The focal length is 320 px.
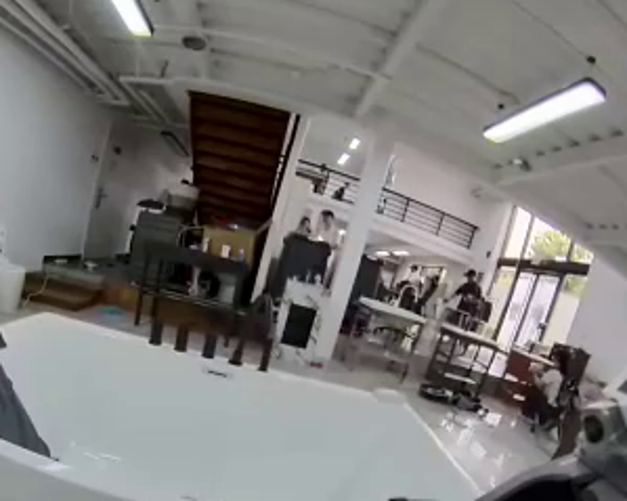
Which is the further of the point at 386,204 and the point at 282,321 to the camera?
the point at 386,204

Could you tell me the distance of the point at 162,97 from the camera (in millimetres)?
3966

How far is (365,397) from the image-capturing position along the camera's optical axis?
1.044 meters

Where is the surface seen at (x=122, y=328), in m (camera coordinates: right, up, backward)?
(-1.792, -0.639, -2.607)

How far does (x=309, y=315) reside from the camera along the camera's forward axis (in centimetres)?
305.3

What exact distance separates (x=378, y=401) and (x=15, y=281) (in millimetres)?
3156

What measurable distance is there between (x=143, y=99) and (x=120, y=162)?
1.332m

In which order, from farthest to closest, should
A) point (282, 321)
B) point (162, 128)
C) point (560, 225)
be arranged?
1. point (162, 128)
2. point (560, 225)
3. point (282, 321)

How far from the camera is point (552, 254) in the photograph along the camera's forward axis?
543.8cm

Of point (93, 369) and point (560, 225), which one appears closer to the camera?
point (93, 369)

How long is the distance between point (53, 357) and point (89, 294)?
8.496 feet

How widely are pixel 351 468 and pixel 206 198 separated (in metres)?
4.901

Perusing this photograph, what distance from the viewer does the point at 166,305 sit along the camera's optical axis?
318.5 cm

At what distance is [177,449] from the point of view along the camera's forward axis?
87.0 cm

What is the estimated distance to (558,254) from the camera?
5446mm

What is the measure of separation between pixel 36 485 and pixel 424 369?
173.22 inches

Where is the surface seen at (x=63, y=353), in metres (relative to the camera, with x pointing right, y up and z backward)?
(-0.885, -0.307, -0.889)

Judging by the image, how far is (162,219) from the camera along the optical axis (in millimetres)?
3391

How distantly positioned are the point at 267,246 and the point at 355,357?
1.716 m

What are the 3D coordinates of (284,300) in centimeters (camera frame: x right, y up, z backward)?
(-28.4, -47.8, -303.1)

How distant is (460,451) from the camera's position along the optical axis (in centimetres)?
209.2

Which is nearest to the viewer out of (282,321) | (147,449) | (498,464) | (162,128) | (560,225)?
(147,449)

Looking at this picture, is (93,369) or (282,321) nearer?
(93,369)
